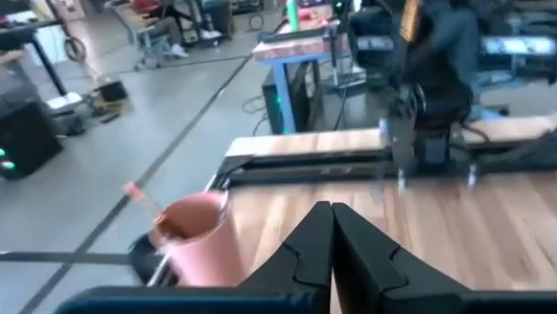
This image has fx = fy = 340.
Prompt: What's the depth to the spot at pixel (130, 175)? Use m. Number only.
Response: 2.54

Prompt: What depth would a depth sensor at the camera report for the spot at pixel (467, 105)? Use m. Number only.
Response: 0.45

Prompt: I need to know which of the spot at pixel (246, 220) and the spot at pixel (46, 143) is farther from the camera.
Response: spot at pixel (46, 143)

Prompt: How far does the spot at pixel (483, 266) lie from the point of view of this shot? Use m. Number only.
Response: 0.38

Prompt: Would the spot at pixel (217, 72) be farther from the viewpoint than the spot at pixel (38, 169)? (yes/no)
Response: Yes.

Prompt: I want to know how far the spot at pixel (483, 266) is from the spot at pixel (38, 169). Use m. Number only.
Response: 3.38

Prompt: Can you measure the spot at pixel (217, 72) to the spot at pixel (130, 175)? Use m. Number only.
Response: 2.15

